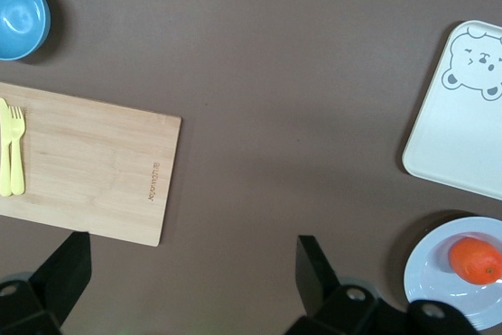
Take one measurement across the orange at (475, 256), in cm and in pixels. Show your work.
Physical size ~ 7.3 cm
Opposite edges: (475, 238), (475, 283)
Size in the image = 283 - 238 = 45 px
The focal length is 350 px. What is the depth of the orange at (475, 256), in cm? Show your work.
Depth = focal length * physical size / size in the image = 350 * 7.3 / 45 = 56.8 cm
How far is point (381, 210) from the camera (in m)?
0.618
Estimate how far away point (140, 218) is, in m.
0.620
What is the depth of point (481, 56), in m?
0.562
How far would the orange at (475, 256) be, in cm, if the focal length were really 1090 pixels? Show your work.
Depth = focal length * physical size / size in the image = 1090 * 7.3 / 45 = 176.8 cm
